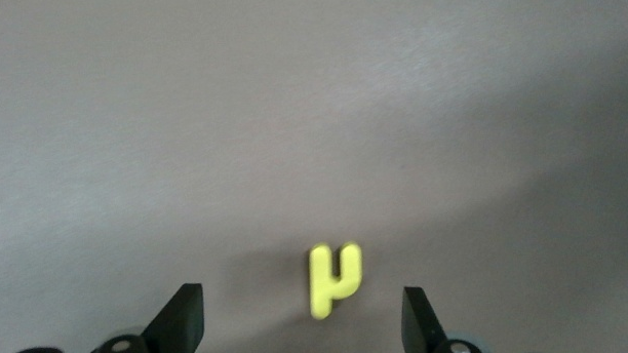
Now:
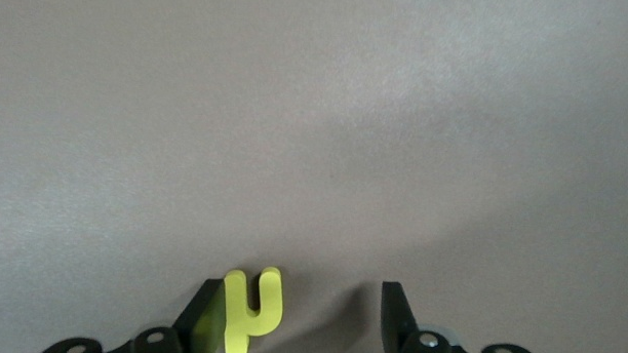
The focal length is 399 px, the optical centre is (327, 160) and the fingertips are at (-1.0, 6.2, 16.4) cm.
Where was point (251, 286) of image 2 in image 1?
[334, 257]
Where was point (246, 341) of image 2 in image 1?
[330, 303]
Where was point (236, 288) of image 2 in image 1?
[321, 259]
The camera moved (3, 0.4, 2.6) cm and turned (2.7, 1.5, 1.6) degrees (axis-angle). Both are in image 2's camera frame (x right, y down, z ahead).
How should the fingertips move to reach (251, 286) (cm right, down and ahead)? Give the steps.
Match in image 1: (334, 257)
Lens distortion: small
Without the rotation = (334, 257) rotated by (-2.7, -1.5, -1.6) degrees = (327, 277)
Parallax in x = 327 - 251 = 76 px
Pixels from centre = 327 - 327 = 0 px
Depth = (focal length * move right - pixels from centre * move ahead) / parallax = (399 * 3 - 0 * 2.6) / 76 = (1197 - 0) / 76 = 1197 / 76 = 15.8 cm
Right of the camera = (x - centre x) * depth / focal length = (251 - 327) * 15.8 / 399 = -3.0 cm
Down from the camera = (y - centre y) * depth / focal length = (286 - 160) * 15.8 / 399 = 5.0 cm
From the fingertips = (right, down, depth) - fingertips = (-3.0, 5.0, 15.8) - (-1.0, 6.2, 16.4) = (-2.0, -1.2, -0.6) cm
Between the fingers? maybe
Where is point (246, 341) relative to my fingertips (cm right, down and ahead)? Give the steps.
Match in image 1: (330, 303)
Lens distortion: small
Without the rotation = (330, 303) rotated by (-2.7, -1.5, -1.6) degrees = (324, 325)
Parallax in x = 324 - 246 = 78 px
Pixels from centre = 324 - 327 = -3 px
Depth = (focal length * move right - pixels from centre * move ahead) / parallax = (399 * 3 - (-3) * 2.6) / 78 = (1197 - (-7.8)) / 78 = 1204.8 / 78 = 15.4 cm
Right of the camera = (x - centre x) * depth / focal length = (246 - 327) * 15.4 / 399 = -3.1 cm
Down from the camera = (y - centre y) * depth / focal length = (341 - 160) * 15.4 / 399 = 7.0 cm
From the fingertips = (right, down, depth) - fingertips = (-3.1, 7.0, 15.4) - (-1.0, 6.2, 16.4) = (-2.1, 0.8, -1.0) cm
Between the fingers? maybe
